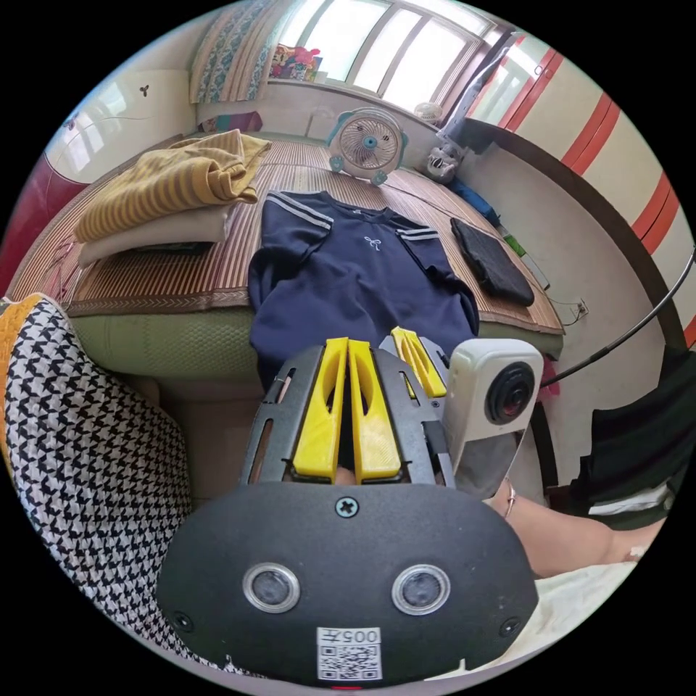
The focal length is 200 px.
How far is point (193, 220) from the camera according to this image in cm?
21.0

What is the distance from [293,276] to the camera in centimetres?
32.2

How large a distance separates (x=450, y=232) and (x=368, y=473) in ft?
2.879

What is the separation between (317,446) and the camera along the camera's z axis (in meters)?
0.069

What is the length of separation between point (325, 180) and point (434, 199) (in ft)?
2.275

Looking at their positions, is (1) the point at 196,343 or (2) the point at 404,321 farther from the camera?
(2) the point at 404,321

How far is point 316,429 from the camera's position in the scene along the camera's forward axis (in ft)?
0.244

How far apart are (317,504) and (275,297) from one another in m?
0.279

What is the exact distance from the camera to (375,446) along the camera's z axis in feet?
0.228

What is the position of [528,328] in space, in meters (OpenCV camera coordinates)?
(0.645, -0.089, 0.569)

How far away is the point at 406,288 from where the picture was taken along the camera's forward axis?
41.2 cm

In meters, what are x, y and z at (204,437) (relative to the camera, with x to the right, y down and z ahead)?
(-0.503, 0.290, 0.554)

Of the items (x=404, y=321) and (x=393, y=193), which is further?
(x=393, y=193)

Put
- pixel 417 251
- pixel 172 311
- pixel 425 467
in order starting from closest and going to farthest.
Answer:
pixel 425 467
pixel 172 311
pixel 417 251

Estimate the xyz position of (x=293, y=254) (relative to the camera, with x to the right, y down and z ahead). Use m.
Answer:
(-0.095, -0.163, 0.310)

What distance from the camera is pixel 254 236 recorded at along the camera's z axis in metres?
0.329

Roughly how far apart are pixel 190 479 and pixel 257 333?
0.645 meters

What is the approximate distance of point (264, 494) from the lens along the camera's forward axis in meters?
0.048

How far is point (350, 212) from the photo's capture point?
1.561 ft

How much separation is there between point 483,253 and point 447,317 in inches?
16.53

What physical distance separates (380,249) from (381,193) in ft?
1.407

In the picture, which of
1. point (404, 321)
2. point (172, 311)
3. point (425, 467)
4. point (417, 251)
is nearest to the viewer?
point (425, 467)

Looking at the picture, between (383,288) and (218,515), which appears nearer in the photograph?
(218,515)
